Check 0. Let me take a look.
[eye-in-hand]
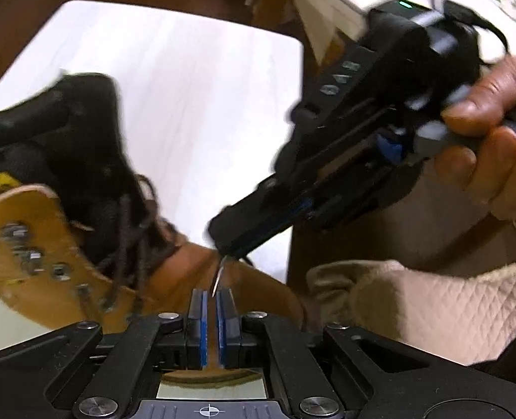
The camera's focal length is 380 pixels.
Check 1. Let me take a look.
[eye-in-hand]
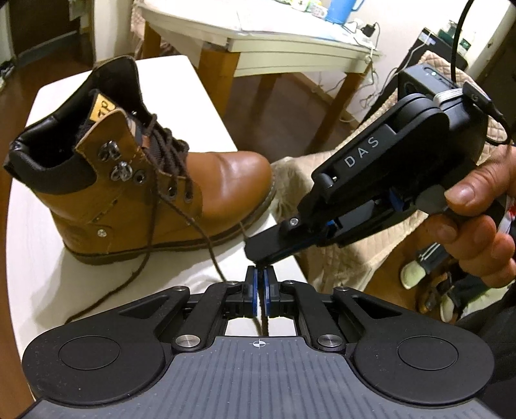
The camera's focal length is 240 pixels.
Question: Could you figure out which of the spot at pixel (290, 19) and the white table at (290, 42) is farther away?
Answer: The more distant is the spot at pixel (290, 19).

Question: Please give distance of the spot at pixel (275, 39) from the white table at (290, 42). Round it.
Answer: Somewhere around 6cm.

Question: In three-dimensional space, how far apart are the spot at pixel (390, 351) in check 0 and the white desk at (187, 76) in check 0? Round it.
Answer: It comes to 43cm.

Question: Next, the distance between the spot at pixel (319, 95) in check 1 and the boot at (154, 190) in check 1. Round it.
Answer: Straight line: 195cm.

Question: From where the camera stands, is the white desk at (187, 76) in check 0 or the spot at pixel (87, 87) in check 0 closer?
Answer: That's the spot at pixel (87, 87) in check 0.

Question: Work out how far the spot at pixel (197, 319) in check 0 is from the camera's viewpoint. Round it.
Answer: Looks like 11cm.

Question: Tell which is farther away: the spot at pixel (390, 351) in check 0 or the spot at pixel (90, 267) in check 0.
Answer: The spot at pixel (90, 267) in check 0 is more distant.

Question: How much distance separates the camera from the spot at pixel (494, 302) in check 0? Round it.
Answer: Looks like 68cm.

